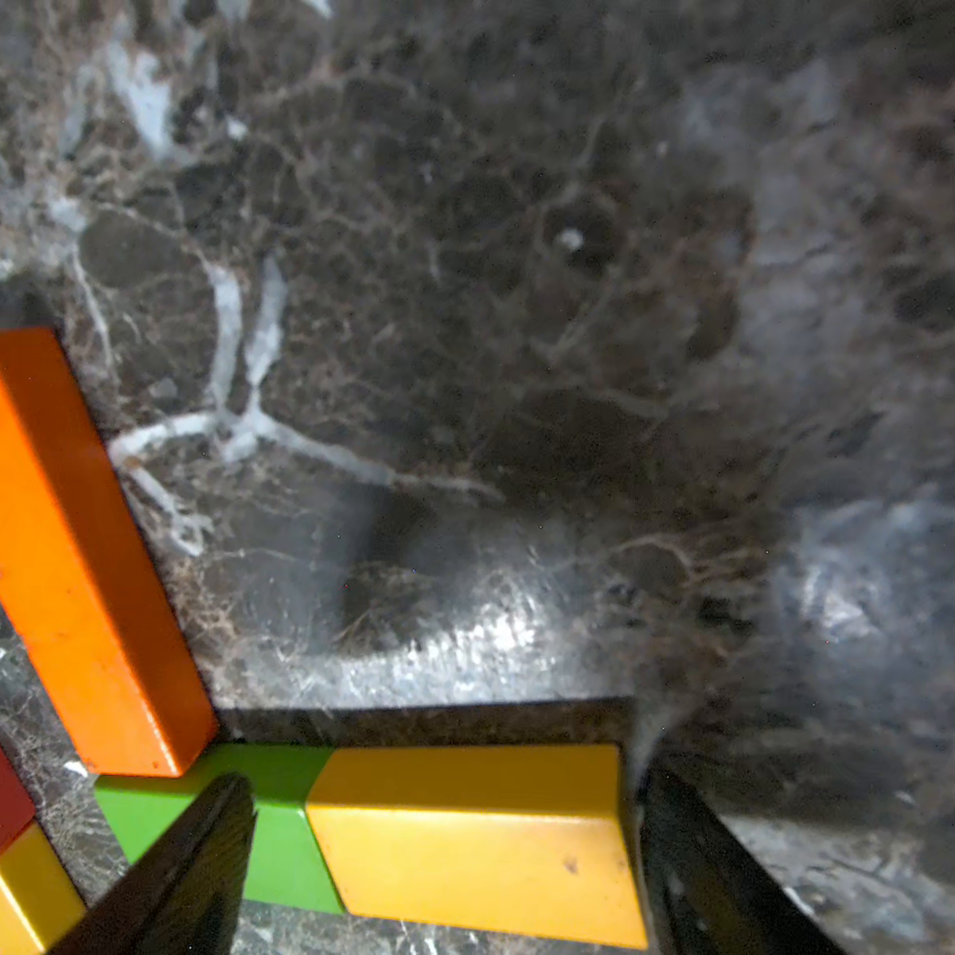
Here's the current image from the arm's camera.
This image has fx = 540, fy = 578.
How far must the jaws travel forward to reach the level of the short yellow block located at 16,890 (mm)? Return JSON.
=> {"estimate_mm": 30}
How far does the green block located at 286,873 sit to either side of the jaws (mm)? Return JSON. Positive means left.
=> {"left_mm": 34}
the move, not forward, that aims the claw at the short yellow block located at 16,890 (mm)? Return JSON. Count left and down as positive.
=> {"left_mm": 130, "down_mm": 86}
